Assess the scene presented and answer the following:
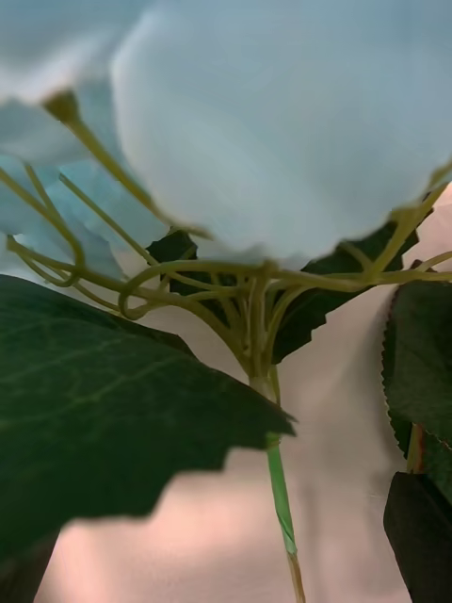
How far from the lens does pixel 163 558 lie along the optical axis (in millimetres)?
124

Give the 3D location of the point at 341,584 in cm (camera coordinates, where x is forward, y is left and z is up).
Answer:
(12.4, -4.0, -9.6)

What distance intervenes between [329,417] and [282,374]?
2.2cm

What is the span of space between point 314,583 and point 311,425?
0.176 feet

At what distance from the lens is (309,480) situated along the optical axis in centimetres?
12.5

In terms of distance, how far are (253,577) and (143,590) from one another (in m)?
0.04

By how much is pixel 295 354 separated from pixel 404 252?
0.168 ft

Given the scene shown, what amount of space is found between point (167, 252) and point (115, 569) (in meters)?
0.11

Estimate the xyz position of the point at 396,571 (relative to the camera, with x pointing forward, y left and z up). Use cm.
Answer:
(12.4, -5.9, -9.2)

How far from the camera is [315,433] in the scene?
0.12m

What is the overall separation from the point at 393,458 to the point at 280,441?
3.9cm

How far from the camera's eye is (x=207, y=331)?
127 millimetres

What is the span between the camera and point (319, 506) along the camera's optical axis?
12.5 cm

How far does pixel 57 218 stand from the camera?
124mm

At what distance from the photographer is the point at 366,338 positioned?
12.6 centimetres

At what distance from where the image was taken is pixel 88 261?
0.13 m

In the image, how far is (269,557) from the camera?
0.12 m

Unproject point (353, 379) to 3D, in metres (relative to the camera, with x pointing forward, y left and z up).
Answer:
(0.126, -0.044, -0.027)
